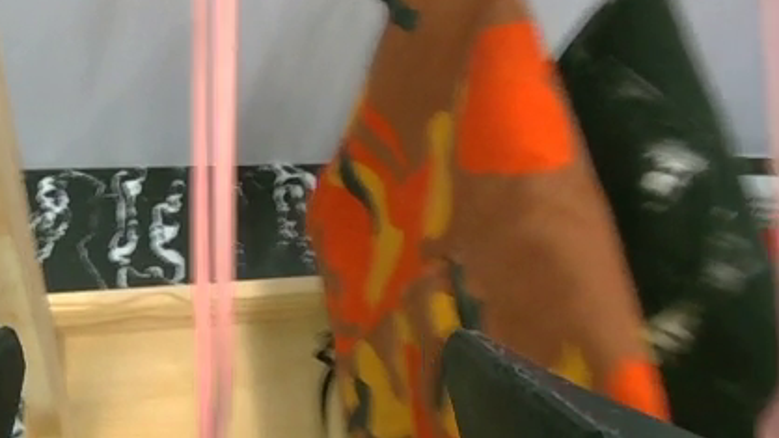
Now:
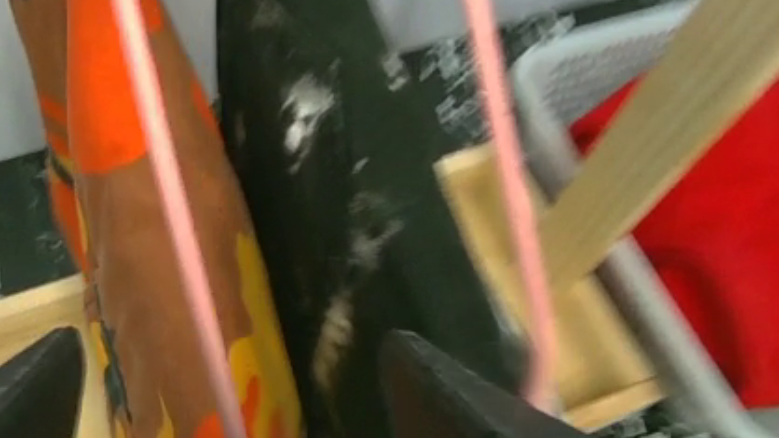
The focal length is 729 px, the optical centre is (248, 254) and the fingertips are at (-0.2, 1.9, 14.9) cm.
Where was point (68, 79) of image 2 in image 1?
[461, 100]
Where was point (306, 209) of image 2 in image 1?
[664, 238]
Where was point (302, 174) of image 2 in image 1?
[670, 212]
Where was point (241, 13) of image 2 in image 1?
[601, 85]
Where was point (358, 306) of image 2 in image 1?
[708, 321]
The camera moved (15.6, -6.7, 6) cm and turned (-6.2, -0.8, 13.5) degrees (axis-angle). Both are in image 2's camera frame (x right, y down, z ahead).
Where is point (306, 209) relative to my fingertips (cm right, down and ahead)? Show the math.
In image 1: (664, 238)
Lens distortion: small
With the camera's turn undone = (664, 238) rotated by (6.2, 0.8, -13.5) degrees = (659, 58)
Parallax in x = 659 - 306 = 353 px
Pixels from centre = 659 - 248 = 411 px
Depth = (focal length × move right - pixels from centre × move ahead) / parallax = (729 × 15.6 - 411 × 6) / 353 = (11372.4 - 2466) / 353 = 8906.4 / 353 = 25.2 cm
Right of the camera = (x - centre x) × depth / focal length = (306 - 248) × 25.2 / 729 = 2.0 cm
Down from the camera = (y - centre y) × depth / focal length = (209 - 254) × 25.2 / 729 = -1.6 cm
Offset = (right, down, depth) - fingertips = (2.0, -1.6, 25.2) - (-0.2, 1.9, 14.9) = (2.2, -3.5, 10.3) cm
Would closing now pinch that exact spot? no
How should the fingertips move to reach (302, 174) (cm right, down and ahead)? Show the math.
In image 1: (670, 212)
Lens distortion: small
With the camera's turn undone = (670, 212) rotated by (6.2, 0.8, -13.5) degrees = (661, 30)
Parallax in x = 661 - 302 = 359 px
Pixels from centre = 661 - 248 = 413 px
Depth = (focal length × move right - pixels from centre × move ahead) / parallax = (729 × 15.6 - 413 × 6) / 359 = (11372.4 - 2478) / 359 = 8894.4 / 359 = 24.8 cm
Right of the camera = (x - centre x) × depth / focal length = (302 - 248) × 24.8 / 729 = 1.8 cm
Down from the camera = (y - centre y) × depth / focal length = (174 - 254) × 24.8 / 729 = -2.7 cm
Offset = (right, down, depth) - fingertips = (1.8, -2.7, 24.8) - (-0.2, 1.9, 14.9) = (2.0, -4.6, 9.9) cm
Would closing now pinch that exact spot? no
